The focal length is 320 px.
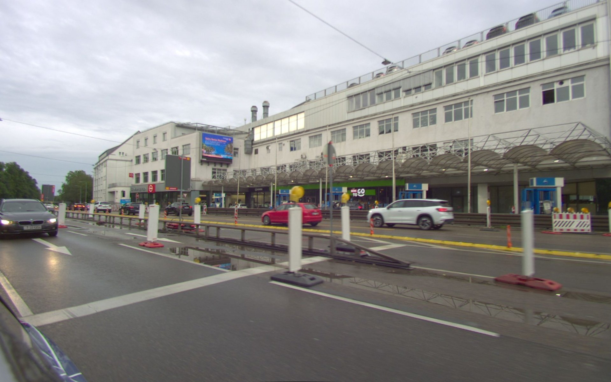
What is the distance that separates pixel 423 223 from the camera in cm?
1657

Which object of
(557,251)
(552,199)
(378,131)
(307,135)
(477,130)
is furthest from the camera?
(307,135)

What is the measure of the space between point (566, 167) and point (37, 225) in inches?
1349

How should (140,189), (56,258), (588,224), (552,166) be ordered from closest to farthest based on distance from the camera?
(56,258)
(588,224)
(552,166)
(140,189)

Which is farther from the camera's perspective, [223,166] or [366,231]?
[223,166]

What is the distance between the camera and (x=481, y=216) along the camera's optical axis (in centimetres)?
2004

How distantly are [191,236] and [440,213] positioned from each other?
1194 cm

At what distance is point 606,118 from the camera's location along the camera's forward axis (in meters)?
23.9

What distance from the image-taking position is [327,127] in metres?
46.1

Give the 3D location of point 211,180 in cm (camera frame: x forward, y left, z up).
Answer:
(5646, 1587, 154)

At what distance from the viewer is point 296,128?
5143cm

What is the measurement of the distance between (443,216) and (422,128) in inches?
848

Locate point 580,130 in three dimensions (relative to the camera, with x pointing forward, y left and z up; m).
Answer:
(25.00, -22.06, 4.51)

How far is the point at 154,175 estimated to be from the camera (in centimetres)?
6796

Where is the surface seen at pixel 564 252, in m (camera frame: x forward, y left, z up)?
(8.68, -7.20, -1.65)

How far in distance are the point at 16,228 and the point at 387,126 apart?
38.6 meters

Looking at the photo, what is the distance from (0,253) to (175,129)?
5691 centimetres

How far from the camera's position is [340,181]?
133ft

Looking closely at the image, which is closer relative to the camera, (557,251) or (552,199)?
(557,251)

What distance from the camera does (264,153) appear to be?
58.0 m

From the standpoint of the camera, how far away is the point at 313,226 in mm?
17326

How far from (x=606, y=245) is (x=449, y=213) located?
5.94 metres

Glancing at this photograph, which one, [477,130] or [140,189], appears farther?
[140,189]
